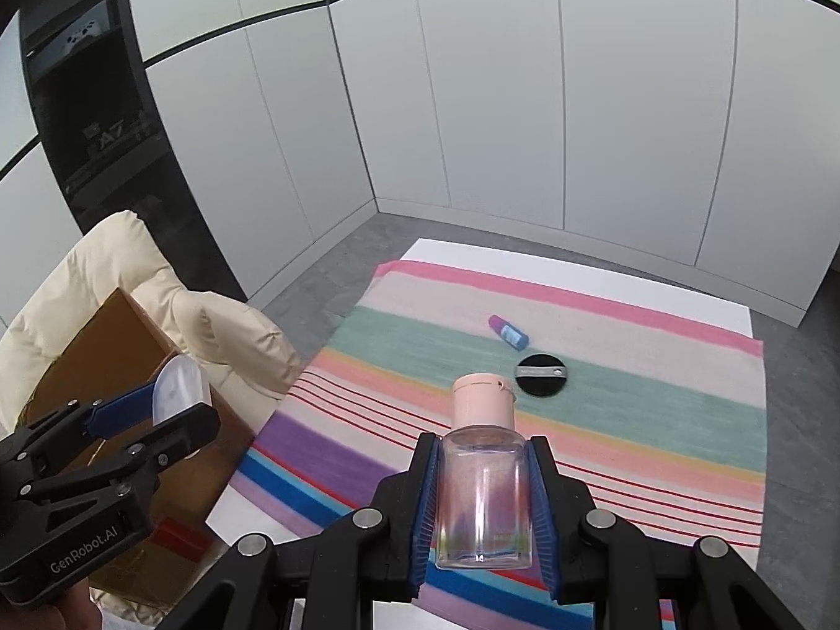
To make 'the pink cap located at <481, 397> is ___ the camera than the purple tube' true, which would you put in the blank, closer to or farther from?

closer to

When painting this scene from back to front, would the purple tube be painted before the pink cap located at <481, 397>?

yes

